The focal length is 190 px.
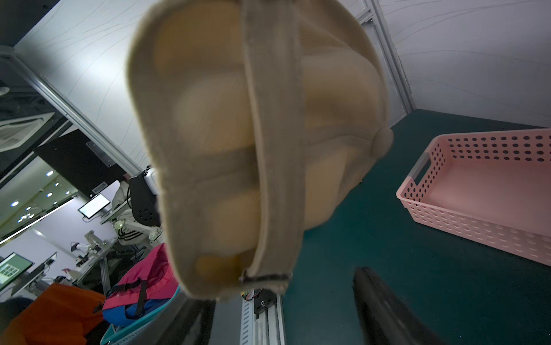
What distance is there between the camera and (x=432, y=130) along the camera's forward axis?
25.71 inches

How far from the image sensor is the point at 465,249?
358 mm

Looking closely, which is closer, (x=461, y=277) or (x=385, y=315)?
(x=385, y=315)

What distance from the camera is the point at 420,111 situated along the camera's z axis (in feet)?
2.54

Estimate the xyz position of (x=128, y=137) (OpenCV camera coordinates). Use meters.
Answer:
(-0.569, -0.114, 0.731)

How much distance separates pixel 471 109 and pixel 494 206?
14.28 inches

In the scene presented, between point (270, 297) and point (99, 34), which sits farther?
point (99, 34)

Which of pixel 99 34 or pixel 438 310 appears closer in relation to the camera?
pixel 438 310

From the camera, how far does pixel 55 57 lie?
63.4 cm

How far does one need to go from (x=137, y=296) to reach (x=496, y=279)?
39.72 inches

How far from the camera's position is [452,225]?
0.37 meters

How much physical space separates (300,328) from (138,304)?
25.27 inches

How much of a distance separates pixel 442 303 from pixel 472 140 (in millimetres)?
334

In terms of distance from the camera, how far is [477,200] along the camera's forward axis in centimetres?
40.5

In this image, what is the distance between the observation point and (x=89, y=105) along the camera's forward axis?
0.69 m

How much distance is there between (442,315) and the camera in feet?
1.02

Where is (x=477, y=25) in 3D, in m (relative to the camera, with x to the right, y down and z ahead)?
(0.483, -0.325, 0.466)

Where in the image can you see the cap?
(253, 149)
